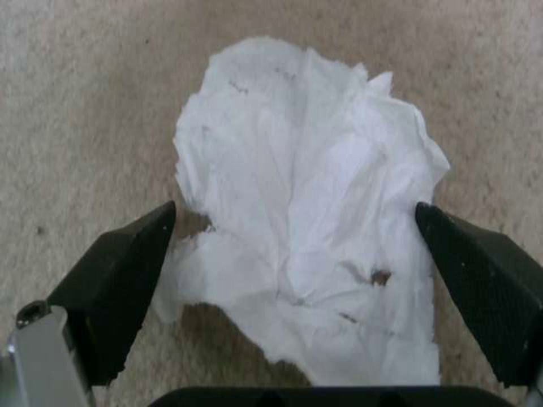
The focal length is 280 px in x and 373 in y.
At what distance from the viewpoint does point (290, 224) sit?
11.5cm

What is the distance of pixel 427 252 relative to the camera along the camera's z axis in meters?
0.11

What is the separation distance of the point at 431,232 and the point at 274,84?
86 millimetres

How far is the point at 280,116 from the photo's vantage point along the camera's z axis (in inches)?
5.13

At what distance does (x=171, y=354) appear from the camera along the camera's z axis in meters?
0.12

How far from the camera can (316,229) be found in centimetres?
11.2

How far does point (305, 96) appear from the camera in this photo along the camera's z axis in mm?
131

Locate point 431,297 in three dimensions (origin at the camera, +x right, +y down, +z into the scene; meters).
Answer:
(0.062, 0.027, 0.106)

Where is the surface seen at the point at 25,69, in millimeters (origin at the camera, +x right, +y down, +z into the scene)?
(-161, -66, 177)

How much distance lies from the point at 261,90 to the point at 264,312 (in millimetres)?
79

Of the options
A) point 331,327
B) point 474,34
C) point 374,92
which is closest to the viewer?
point 331,327

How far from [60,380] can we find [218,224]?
6.7 centimetres

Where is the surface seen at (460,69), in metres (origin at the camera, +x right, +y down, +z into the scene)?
(0.110, -0.059, 0.159)

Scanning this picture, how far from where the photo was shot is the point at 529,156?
5.30 inches

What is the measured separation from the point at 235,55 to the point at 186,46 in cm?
5.3

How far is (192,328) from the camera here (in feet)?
0.41

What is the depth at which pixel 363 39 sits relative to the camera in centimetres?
17.1

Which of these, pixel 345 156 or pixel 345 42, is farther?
pixel 345 42

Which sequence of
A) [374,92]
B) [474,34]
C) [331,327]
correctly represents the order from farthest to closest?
[474,34] > [374,92] > [331,327]

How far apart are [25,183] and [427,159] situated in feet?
0.68

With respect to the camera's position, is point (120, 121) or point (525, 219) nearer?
point (525, 219)

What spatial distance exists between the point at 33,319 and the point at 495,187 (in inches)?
7.05

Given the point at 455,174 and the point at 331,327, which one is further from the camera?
the point at 455,174
